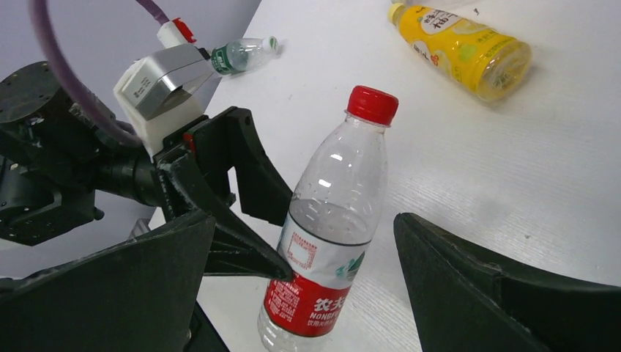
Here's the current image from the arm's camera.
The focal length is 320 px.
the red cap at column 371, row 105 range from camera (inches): 8.0
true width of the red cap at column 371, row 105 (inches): 0.8
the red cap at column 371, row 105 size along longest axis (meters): 0.031
